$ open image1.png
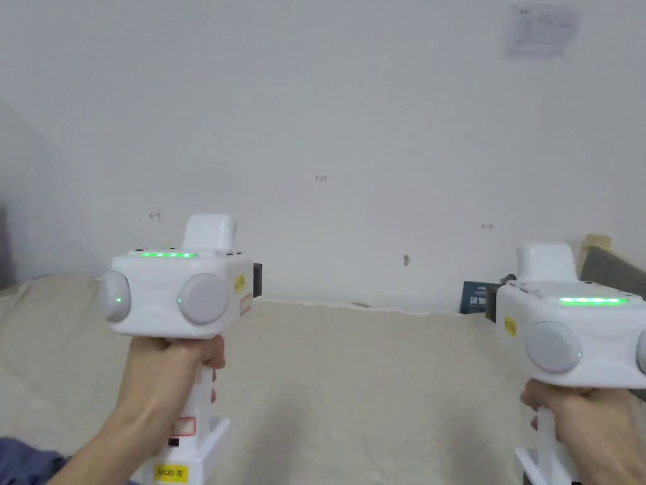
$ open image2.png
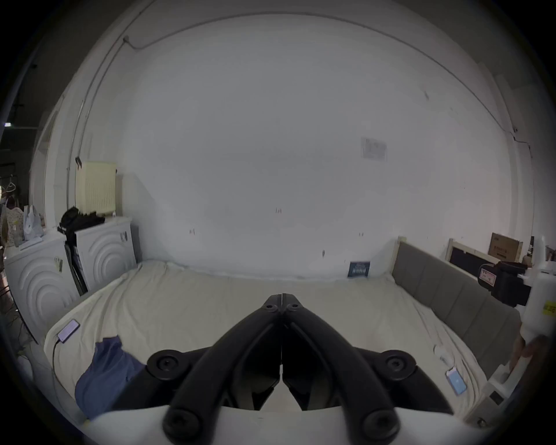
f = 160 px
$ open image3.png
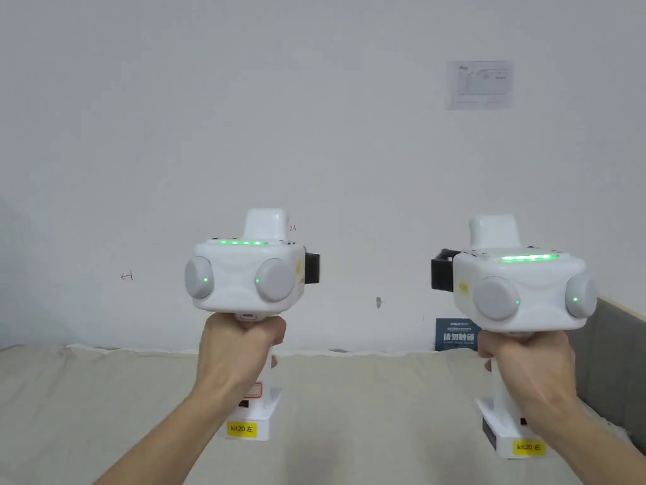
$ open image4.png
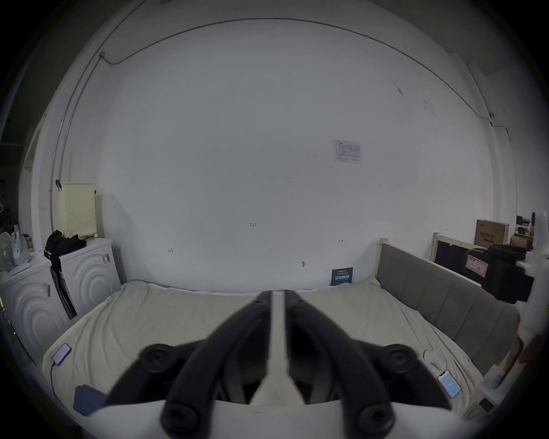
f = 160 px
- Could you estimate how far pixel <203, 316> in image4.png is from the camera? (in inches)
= 28.5
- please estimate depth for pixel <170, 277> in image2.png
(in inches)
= 32.5
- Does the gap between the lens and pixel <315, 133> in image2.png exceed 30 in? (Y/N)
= Y.
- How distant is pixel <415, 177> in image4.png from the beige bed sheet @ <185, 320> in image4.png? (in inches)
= 78.7
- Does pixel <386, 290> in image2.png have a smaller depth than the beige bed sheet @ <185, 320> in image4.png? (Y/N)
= N.
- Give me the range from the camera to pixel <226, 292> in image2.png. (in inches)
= 31.3
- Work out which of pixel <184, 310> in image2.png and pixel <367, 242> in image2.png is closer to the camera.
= pixel <184, 310> in image2.png
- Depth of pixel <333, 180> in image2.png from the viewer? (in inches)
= 40.9
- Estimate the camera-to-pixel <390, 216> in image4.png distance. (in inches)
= 43.1
